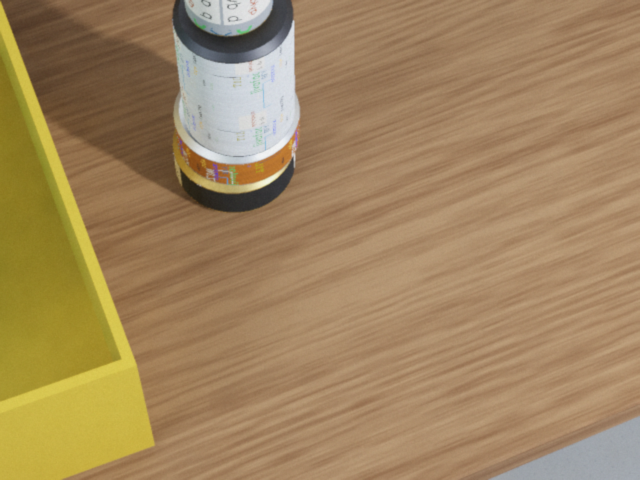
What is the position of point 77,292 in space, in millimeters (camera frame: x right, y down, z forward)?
(-164, 35, 1004)

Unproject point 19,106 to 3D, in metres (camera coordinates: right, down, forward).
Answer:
(-0.218, -0.097, 1.080)

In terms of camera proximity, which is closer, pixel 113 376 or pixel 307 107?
pixel 113 376

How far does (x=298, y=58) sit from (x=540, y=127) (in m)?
0.186

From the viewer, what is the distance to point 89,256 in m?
0.884

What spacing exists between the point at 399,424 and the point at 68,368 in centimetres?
22.0

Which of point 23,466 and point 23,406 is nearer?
point 23,406

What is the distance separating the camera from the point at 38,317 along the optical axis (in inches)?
39.15

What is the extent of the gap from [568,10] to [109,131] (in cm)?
36.0

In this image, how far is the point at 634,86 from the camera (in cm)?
109.9

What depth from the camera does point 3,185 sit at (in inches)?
41.19

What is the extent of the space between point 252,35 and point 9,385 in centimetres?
28.2

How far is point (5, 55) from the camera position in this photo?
1.023 meters

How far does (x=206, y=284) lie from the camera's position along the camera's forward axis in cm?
101.2

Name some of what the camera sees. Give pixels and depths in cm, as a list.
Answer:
- can [237,82]: 90.4 cm

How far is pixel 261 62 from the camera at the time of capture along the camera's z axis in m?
0.895

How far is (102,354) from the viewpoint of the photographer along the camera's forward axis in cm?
98.1

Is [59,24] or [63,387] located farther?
[59,24]
